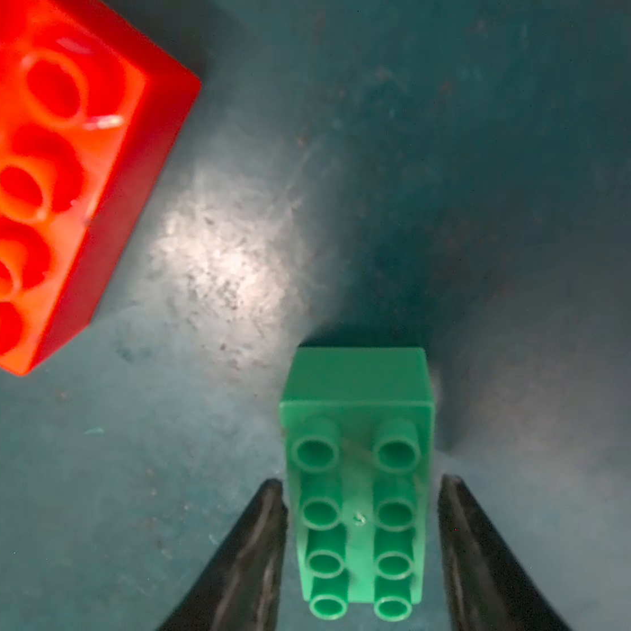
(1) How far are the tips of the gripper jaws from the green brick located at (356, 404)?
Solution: approx. 0.033 m
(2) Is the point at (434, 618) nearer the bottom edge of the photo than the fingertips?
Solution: yes
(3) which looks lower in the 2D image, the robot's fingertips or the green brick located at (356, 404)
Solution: the robot's fingertips
